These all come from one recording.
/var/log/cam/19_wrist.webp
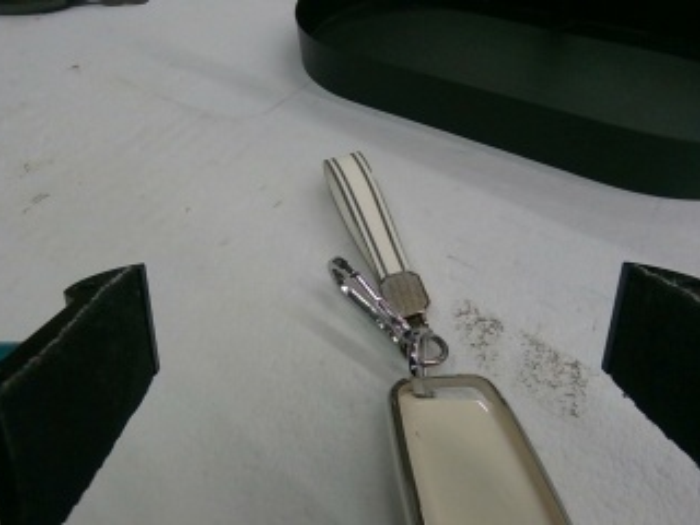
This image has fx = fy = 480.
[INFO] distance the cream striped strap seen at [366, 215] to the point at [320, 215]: 2.6 cm
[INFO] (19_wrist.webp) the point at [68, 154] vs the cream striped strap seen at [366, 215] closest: The cream striped strap seen at [366, 215]
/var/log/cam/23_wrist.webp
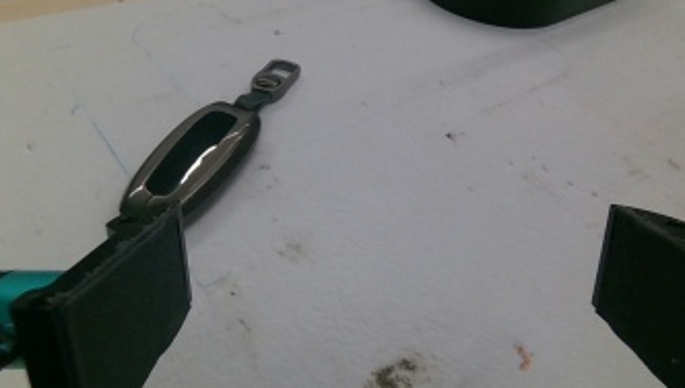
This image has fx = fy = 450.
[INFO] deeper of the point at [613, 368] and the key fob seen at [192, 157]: The key fob seen at [192, 157]
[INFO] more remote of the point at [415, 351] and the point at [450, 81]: The point at [450, 81]
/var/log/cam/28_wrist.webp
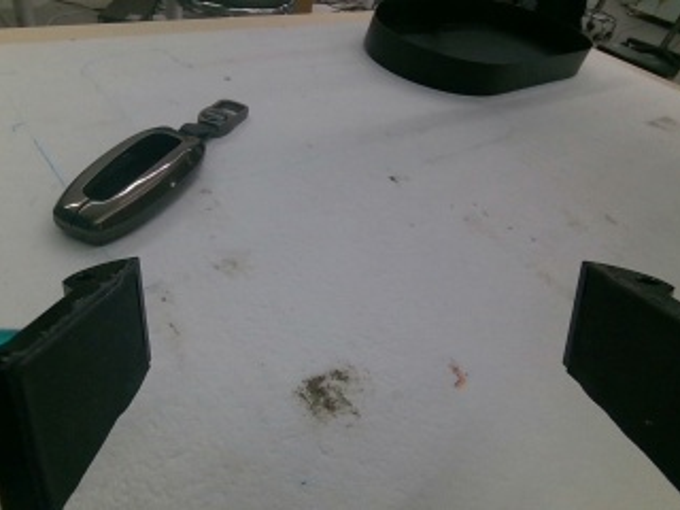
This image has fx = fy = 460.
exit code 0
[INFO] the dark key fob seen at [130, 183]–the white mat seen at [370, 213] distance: 12.4 cm
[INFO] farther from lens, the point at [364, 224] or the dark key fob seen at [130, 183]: The point at [364, 224]
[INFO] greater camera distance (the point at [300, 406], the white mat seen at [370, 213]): The white mat seen at [370, 213]
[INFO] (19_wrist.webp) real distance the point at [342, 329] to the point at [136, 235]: 11.1 cm
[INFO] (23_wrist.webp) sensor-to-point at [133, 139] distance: 24.3 cm
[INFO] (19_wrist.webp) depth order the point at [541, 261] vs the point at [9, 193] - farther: The point at [9, 193]
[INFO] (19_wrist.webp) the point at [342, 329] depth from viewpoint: 18.1 cm
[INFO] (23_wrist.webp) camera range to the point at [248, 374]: 16.5 cm
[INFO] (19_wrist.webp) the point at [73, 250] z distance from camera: 21.4 cm
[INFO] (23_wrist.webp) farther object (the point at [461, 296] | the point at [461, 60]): The point at [461, 60]
